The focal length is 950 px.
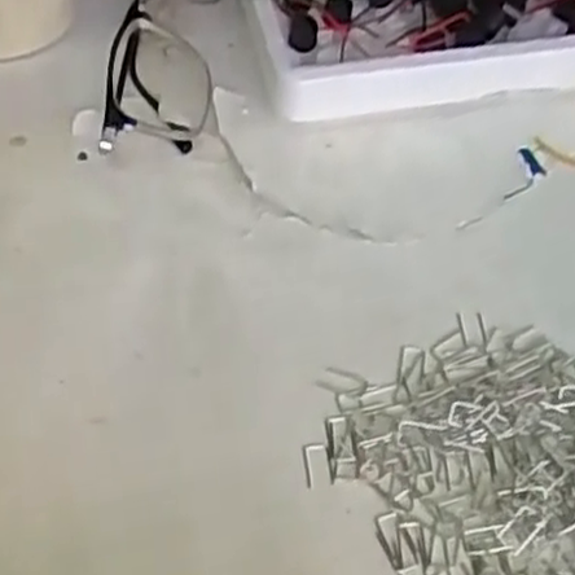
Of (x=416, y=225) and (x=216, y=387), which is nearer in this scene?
(x=216, y=387)

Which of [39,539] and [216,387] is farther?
[216,387]

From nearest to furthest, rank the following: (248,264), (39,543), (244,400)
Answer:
(39,543) → (244,400) → (248,264)

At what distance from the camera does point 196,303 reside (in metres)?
0.341

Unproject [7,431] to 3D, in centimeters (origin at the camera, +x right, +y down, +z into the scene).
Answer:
(-9.1, 4.7, 30.9)

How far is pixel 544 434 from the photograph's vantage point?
31.0cm

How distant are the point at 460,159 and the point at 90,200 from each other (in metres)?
0.146

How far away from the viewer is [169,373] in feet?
1.058

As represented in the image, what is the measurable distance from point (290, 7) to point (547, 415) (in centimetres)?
20.2

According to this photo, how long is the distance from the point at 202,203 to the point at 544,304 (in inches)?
5.27

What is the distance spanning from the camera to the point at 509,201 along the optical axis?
1.237 ft

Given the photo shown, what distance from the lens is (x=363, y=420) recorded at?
31.3 centimetres

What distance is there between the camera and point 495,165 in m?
0.386

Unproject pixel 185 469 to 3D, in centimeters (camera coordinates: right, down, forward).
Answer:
(-3.2, 5.8, 30.2)

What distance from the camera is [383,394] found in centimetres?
32.0

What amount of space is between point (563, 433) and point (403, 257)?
0.296 ft

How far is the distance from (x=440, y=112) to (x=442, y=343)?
0.111 meters

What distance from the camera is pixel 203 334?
334mm

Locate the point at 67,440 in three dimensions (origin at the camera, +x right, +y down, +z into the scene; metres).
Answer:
(-0.071, 0.050, 0.307)

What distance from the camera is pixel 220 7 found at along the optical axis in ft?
1.414

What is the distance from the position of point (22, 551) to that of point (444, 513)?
13.0 cm

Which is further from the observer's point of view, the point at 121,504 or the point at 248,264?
the point at 248,264

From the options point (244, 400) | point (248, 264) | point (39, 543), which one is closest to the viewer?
point (39, 543)
